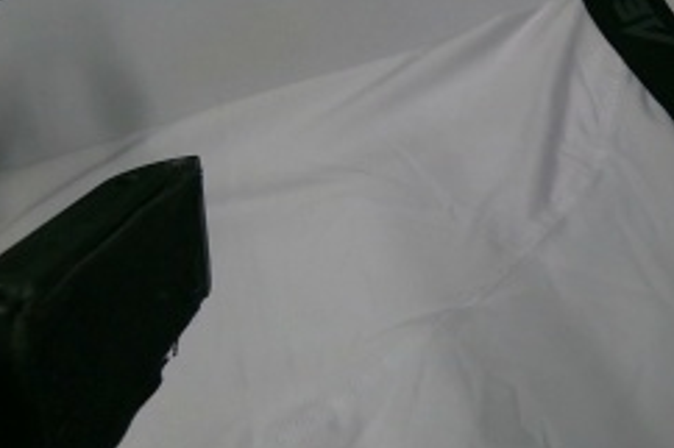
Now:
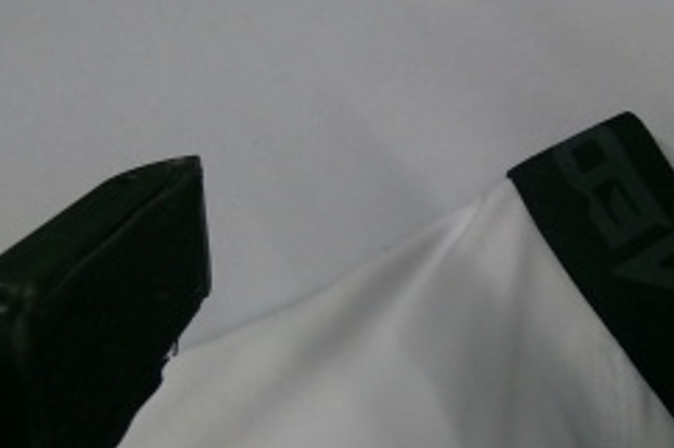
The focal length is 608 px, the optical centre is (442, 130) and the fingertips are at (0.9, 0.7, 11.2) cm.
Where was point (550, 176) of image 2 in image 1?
out of view
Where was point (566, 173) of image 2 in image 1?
out of view
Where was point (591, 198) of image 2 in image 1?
out of view
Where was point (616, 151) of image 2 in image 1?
out of view
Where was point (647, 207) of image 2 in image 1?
[644, 6]
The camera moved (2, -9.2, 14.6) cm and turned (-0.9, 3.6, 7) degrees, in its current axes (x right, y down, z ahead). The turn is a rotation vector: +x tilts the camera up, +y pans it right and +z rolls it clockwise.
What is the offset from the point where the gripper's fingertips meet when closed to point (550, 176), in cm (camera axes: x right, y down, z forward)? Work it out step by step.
In image 1: out of view, so can't triangulate
Depth ~ 15.0 cm
Right of the camera = (x - centre x) * depth / focal length = (550 - 442) * 15.0 / 608 = 2.7 cm
Down from the camera = (y - centre y) * depth / focal length = (176 - 130) * 15.0 / 608 = 1.1 cm
Offset = (right, down, depth) - fingertips = (2.7, 1.1, 15.0) - (0.9, 0.7, 11.2) = (1.8, 0.4, 3.8) cm
Between the fingers? no
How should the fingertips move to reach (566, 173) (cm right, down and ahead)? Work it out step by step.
In image 1: out of view, so can't triangulate
Depth ~ 14.9 cm
Right of the camera = (x - centre x) * depth / focal length = (566 - 442) * 14.9 / 608 = 3.0 cm
Down from the camera = (y - centre y) * depth / focal length = (173 - 130) * 14.9 / 608 = 1.1 cm
Offset = (right, down, depth) - fingertips = (3.0, 1.1, 14.9) - (0.9, 0.7, 11.2) = (2.1, 0.4, 3.7) cm
Between the fingers? no
